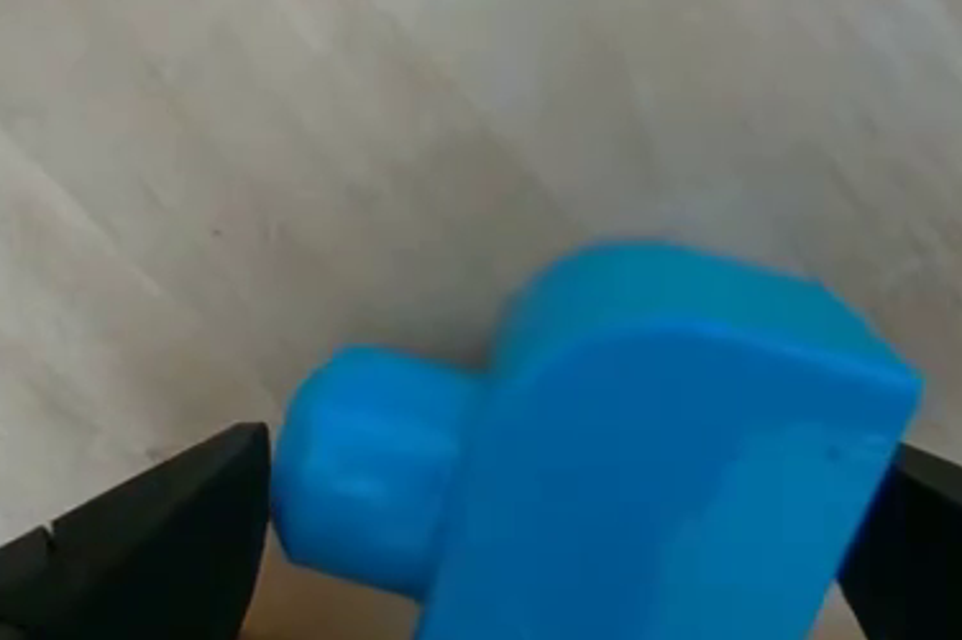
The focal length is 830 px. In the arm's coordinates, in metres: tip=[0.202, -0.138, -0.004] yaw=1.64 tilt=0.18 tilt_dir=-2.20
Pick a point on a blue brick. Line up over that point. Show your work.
Blue brick: at (622, 497)
Going straight down, the gripper lands at: (540, 453)
Error right in the image ≈ 0.009 m
Error up in the image ≈ 0.009 m, after correcting for the viewing angle (in raw pixels, the point is below the landing spot)
Image right, in the arm's axes = (cos(yaw), sin(yaw)) = (cos(1.64), sin(1.64)) = (-0.069, 0.998)
Image up, in the arm's axes = (-sin(yaw), cos(yaw)) = (-0.998, -0.069)
Move = error right × image right + error up × image up = 0.009 × (-0.069, 0.998) + 0.009 × (-0.998, -0.069) = (-0.010, 0.008) m
New position = tip + move = (0.202, -0.138) + (-0.010, 0.008) = (0.192, -0.130) m
Distance to move = √((-0.010)² + 0.008²) = 0.013 m
Lined up before the move (within 0.02 m)? 0.013 < 0.02, so yes
